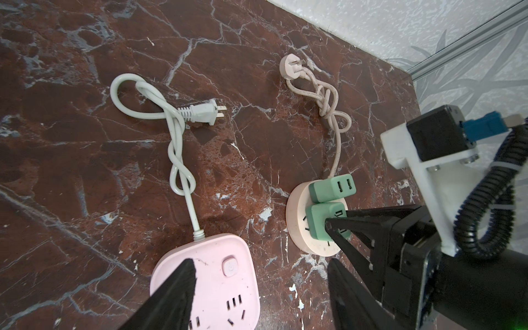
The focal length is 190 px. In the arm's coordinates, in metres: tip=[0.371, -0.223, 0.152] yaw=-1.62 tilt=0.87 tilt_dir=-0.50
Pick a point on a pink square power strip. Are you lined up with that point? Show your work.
Pink square power strip: at (217, 285)
Spot straight below the gripper: (210, 249)
Gap right in the picture: about 0.010 m
Gap up in the picture: about -0.033 m
Picture right, in the arm's axes = (cos(yaw), sin(yaw)) = (cos(-1.62), sin(-1.62)) = (-0.049, -0.999)
Picture up, in the arm's axes = (-sin(yaw), cos(yaw)) = (0.999, -0.049)
Move = gap right * picture right + gap up * picture up = 0.010 * (-0.049, -0.999) + (-0.033) * (0.999, -0.049) = (-0.033, -0.008) m
Goal = tip + move = (0.371, -0.223) + (-0.033, -0.008) = (0.338, -0.231) m
Length of the move = sqrt((-0.033)^2 + (-0.008)^2) = 0.034 m
Lined up (within 0.02 m)? 0.034 >= 0.02, so no
